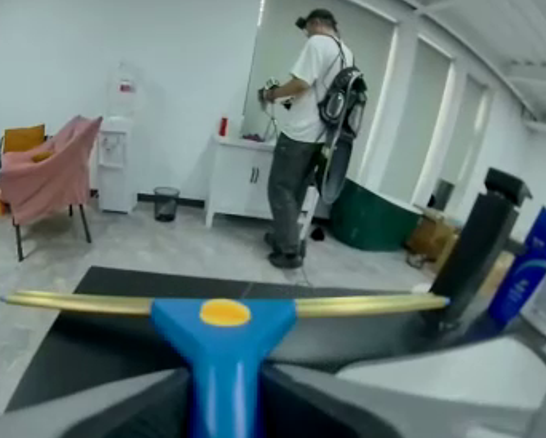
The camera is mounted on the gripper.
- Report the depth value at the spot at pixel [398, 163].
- About 9.8 feet.
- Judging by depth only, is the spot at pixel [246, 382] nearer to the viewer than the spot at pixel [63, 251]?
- Yes.
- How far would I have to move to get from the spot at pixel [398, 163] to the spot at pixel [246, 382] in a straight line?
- About 11.1 feet.
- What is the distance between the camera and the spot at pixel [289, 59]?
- About 7.2 feet.
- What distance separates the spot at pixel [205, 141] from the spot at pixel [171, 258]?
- About 4.0 feet.
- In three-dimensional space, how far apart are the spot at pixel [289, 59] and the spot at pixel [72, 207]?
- About 8.1 feet.
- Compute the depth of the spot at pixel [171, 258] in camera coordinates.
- About 4.8 feet.
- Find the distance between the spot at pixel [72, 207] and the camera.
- About 5.6 feet.
